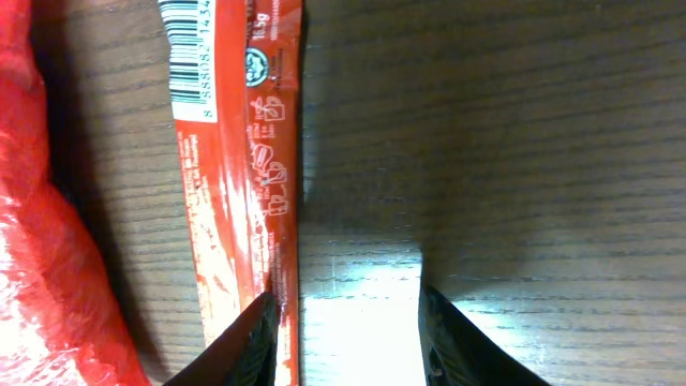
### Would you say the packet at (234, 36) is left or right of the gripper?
left

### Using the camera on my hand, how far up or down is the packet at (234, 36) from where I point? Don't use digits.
up: seven centimetres

